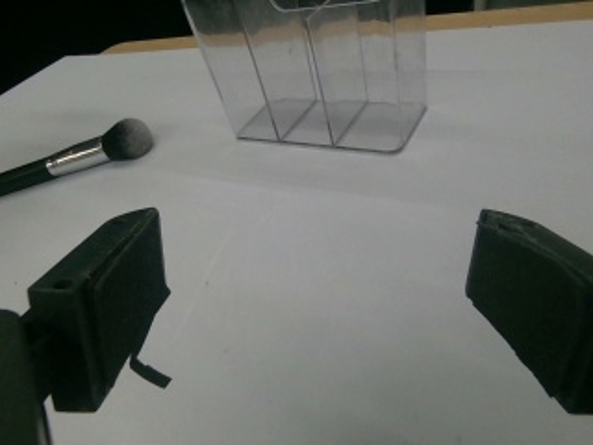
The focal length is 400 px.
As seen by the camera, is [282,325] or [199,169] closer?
[282,325]

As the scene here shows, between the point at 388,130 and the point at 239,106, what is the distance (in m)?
0.10

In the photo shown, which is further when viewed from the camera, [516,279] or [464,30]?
[464,30]

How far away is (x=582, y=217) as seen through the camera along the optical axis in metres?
0.18

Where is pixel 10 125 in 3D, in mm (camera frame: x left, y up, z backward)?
(328, 111, -448)

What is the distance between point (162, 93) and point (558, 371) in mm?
408

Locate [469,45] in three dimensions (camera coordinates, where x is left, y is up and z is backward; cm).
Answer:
(-13.6, 13.9, -31.9)

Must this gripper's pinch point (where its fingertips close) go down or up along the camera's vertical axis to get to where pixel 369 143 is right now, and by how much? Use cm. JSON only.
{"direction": "up", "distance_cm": 5.3}

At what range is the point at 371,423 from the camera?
13.6 centimetres

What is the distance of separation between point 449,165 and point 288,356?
0.13 meters

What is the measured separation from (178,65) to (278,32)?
0.28 metres

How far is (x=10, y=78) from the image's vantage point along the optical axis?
30.60 inches

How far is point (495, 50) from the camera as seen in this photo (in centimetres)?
30.2

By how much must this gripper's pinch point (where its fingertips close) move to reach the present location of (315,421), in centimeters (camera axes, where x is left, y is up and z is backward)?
(-0.1, -6.3, -2.8)

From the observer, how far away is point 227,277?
20.0 centimetres

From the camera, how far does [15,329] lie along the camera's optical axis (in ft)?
0.19

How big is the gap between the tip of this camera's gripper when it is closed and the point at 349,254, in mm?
82

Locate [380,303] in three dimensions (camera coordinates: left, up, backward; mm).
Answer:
(-35, -34, -169)

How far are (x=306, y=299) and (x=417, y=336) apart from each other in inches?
1.94

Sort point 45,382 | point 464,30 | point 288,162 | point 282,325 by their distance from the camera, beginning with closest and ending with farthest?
point 45,382, point 282,325, point 288,162, point 464,30

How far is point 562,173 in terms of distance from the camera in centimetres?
19.7

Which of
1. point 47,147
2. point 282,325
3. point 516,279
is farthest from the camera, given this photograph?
point 47,147

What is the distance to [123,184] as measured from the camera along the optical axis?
289 millimetres

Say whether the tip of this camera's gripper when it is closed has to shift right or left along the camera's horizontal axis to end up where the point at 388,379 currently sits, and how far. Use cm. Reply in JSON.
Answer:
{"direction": "right", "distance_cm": 2.8}

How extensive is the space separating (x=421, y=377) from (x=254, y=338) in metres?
0.07

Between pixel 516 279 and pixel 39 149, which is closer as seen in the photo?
pixel 516 279

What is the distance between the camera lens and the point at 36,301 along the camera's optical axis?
0.206 feet
